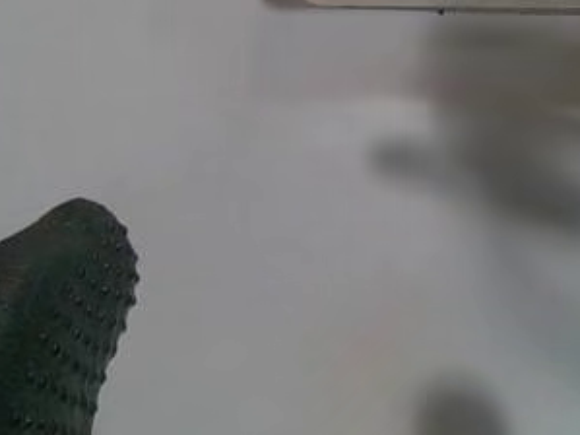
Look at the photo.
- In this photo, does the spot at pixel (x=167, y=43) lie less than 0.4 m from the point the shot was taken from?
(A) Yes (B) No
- (A) Yes
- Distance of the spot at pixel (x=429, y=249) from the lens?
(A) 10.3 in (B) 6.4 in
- (B) 6.4 in
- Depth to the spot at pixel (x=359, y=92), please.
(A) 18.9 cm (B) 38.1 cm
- (A) 18.9 cm
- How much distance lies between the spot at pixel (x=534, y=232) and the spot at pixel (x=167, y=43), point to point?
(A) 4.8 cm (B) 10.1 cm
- (B) 10.1 cm
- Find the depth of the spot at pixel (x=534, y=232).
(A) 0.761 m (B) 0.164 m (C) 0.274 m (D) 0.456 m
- (B) 0.164 m
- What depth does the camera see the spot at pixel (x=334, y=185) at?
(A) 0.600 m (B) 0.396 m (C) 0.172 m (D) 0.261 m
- (C) 0.172 m
